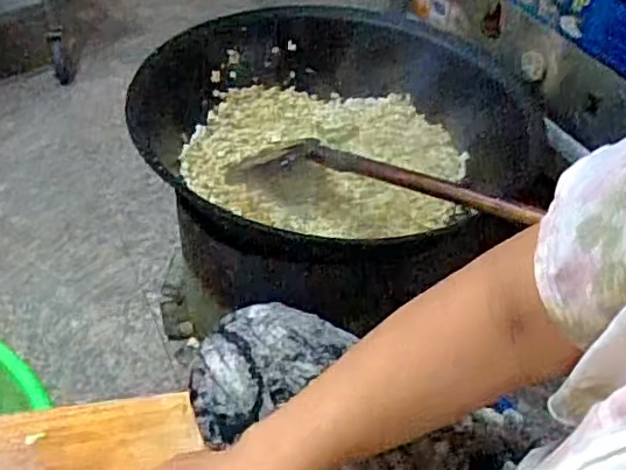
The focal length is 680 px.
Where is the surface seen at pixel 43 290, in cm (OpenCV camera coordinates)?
(-44.8, 9.3, 112.2)

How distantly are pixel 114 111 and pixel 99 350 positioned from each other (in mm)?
652

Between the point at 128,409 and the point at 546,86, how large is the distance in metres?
0.792

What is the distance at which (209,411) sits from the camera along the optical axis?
0.532m

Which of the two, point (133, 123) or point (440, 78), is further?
point (440, 78)

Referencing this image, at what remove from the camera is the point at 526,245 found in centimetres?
39.9

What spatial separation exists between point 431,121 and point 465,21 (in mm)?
207

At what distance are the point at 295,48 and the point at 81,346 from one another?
616mm

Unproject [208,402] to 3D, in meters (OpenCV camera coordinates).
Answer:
(-0.083, 0.132, 0.532)

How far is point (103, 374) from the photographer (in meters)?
1.019

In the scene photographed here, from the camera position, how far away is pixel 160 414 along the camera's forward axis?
1.869 feet

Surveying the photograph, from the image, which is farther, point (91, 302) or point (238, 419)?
point (91, 302)

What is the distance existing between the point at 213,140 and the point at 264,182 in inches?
5.02

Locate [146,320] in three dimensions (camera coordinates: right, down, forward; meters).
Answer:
(-0.271, 0.138, 1.095)

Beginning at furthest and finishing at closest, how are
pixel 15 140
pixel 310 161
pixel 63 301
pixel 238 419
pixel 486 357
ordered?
pixel 15 140
pixel 63 301
pixel 310 161
pixel 238 419
pixel 486 357

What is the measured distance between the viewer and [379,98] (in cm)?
118.8

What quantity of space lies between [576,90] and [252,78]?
20.58 inches

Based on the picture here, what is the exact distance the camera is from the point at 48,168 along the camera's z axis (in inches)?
53.53

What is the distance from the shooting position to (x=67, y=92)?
5.009 feet

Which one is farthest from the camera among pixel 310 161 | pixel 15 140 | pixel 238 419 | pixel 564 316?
pixel 15 140

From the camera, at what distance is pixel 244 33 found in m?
1.134

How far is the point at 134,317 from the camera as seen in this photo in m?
1.098

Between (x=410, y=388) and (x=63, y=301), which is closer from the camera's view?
(x=410, y=388)
